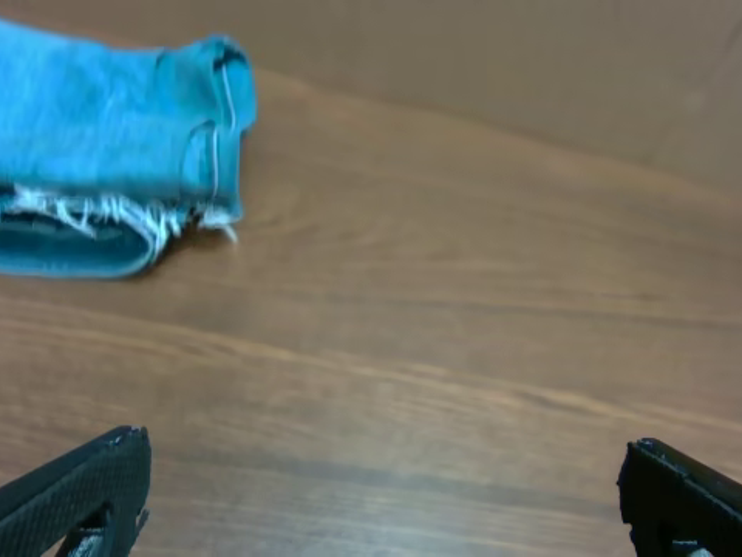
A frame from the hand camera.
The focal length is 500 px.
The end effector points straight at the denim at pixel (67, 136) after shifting 192 mm left and 18 mm up.
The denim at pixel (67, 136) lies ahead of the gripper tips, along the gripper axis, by 234 mm.
